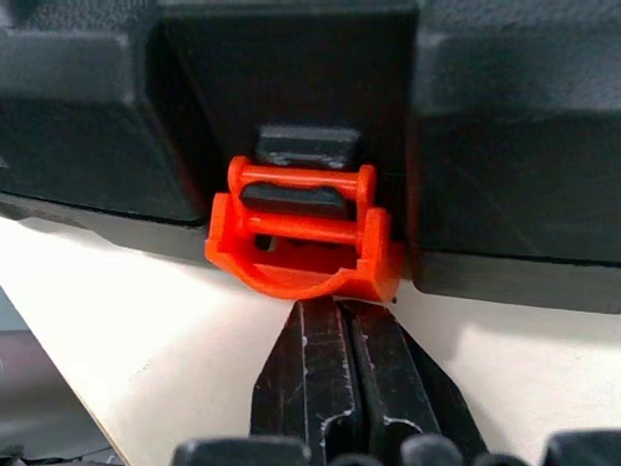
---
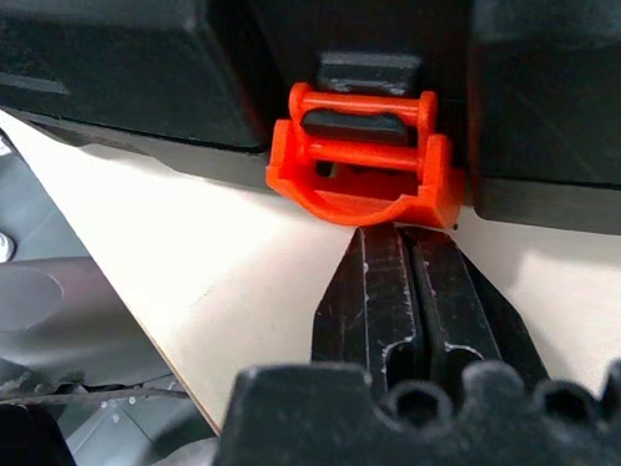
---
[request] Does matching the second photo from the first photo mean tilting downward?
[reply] Yes.
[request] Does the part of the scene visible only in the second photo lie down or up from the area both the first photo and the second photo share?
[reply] Down.
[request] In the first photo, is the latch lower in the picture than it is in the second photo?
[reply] Yes.
